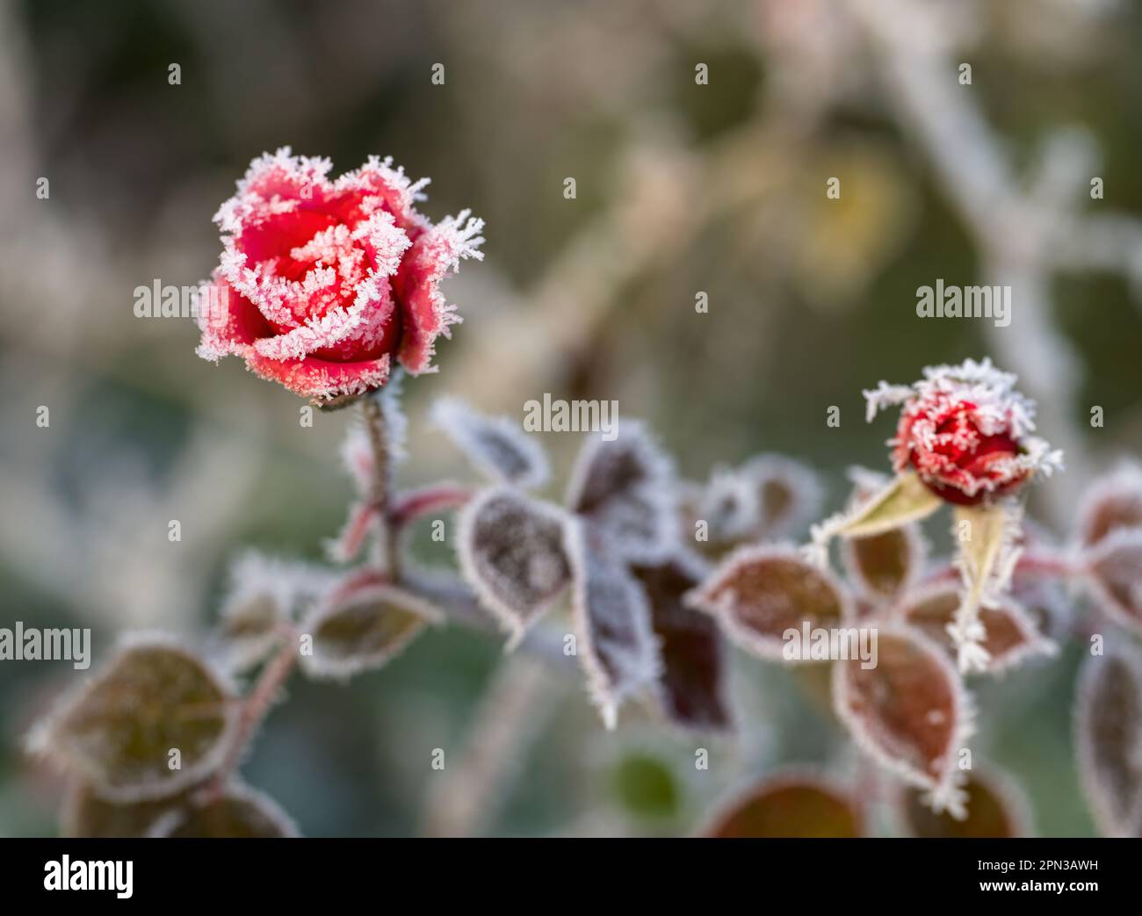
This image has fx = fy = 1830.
To grasp the frost-covered rose @ (x=330, y=276), the gripper must open about 0.04 m.
The frosted leaf @ (x=141, y=723) appears at a camera distance of 0.30 m.
The distance between the camera and the brown leaf @ (x=609, y=623) comes out to 0.28 m.
The true length of the brown leaf @ (x=609, y=623), not its pixel size, is 0.03 m.
From one end to the other, the small red rose bud @ (x=966, y=433) is roughly 0.03 m.
The frost-covered rose @ (x=330, y=276) sits 0.25 m from the camera.
